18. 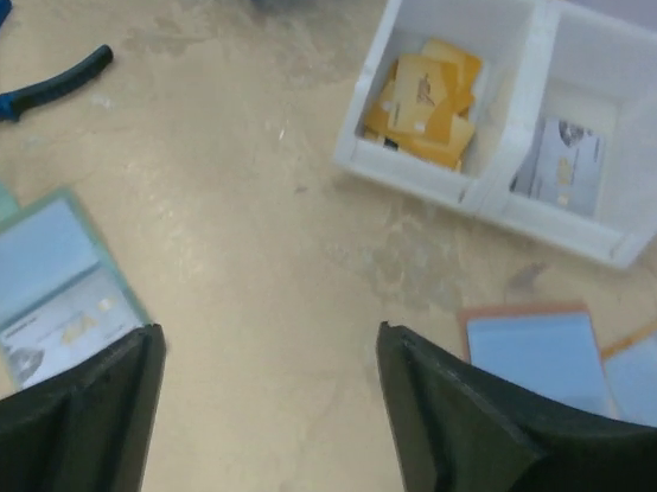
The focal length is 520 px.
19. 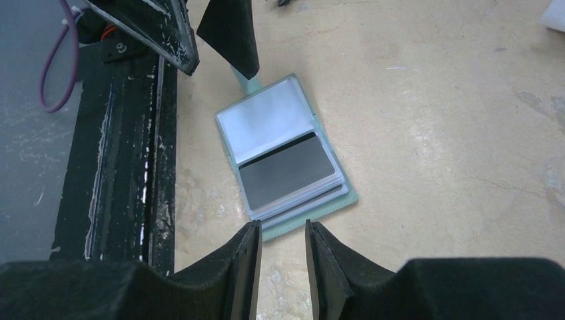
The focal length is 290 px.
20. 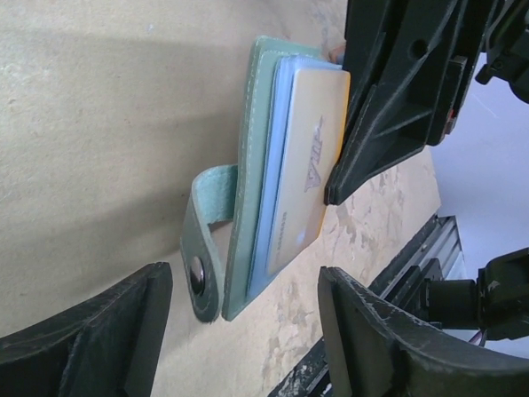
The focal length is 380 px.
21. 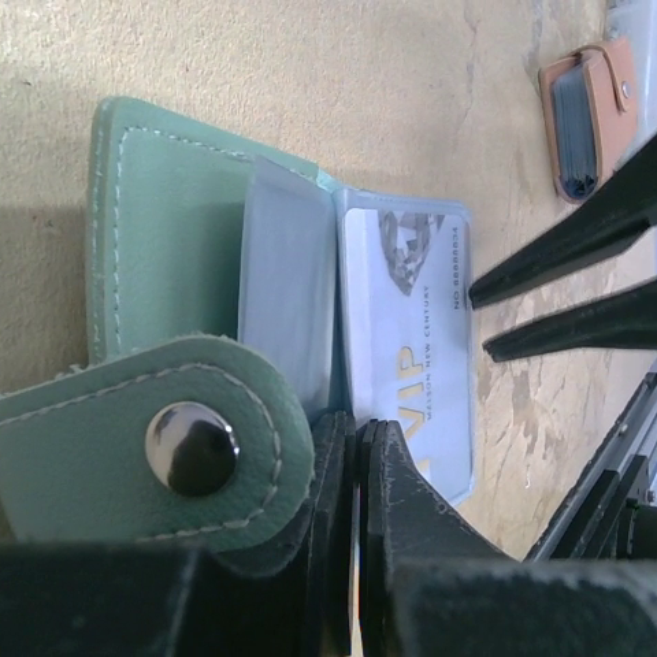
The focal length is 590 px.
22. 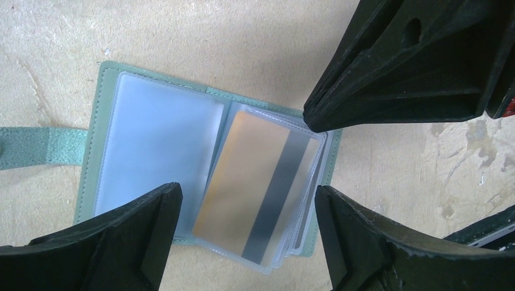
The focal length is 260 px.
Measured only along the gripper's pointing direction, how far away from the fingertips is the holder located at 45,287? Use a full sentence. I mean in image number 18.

Along the tool axis, the holder located at 45,287 sits beyond the tool tip by 6.7 inches.

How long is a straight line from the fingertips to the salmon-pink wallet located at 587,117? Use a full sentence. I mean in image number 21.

The distance separating the salmon-pink wallet located at 587,117 from the fingertips is 9.5 inches.

